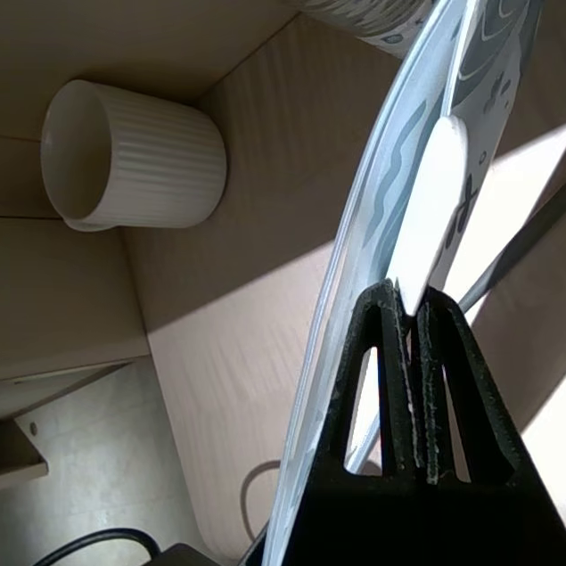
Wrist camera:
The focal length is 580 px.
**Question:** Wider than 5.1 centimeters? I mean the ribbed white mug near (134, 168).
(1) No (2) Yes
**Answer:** 2

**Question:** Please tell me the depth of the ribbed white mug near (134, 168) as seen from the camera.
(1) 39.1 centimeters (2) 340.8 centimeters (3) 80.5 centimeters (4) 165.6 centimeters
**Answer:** 1

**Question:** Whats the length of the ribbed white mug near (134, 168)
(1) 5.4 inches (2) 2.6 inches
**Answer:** 1

